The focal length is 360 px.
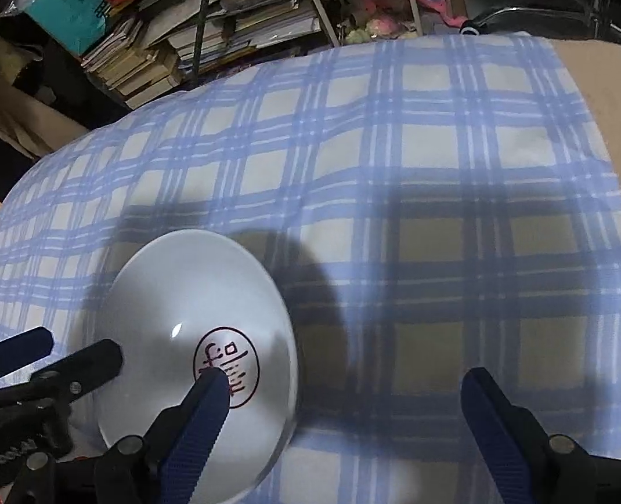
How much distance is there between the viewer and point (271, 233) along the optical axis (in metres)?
0.190

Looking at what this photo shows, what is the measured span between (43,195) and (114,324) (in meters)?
0.331

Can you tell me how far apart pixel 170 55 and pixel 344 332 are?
1.052 metres

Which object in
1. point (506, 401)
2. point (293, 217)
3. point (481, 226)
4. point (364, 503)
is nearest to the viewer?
point (506, 401)

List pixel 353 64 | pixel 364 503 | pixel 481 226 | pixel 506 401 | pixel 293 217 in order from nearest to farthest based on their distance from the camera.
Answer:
1. pixel 506 401
2. pixel 364 503
3. pixel 481 226
4. pixel 293 217
5. pixel 353 64

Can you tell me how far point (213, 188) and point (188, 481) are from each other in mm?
184

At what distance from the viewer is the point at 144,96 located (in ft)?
3.158

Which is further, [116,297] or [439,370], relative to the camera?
[116,297]

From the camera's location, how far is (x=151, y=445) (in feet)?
0.232

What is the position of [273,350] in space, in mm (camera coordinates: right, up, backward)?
(-18, -45, -160)

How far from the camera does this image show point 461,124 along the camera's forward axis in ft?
0.564

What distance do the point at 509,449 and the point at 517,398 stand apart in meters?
0.056

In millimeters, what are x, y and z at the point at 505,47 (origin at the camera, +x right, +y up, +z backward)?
(129, 145, -190)

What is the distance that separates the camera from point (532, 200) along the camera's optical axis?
0.140 metres

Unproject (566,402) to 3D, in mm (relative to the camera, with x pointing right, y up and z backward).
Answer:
(97, -57, -103)

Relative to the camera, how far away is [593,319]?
0.106m

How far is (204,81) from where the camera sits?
959mm

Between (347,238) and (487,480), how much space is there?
0.404 ft

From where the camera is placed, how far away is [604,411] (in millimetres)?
94

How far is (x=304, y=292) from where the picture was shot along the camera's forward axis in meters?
0.165

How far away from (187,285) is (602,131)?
22.9 cm

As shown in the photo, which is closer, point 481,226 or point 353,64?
point 481,226

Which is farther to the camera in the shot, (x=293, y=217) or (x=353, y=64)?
(x=353, y=64)
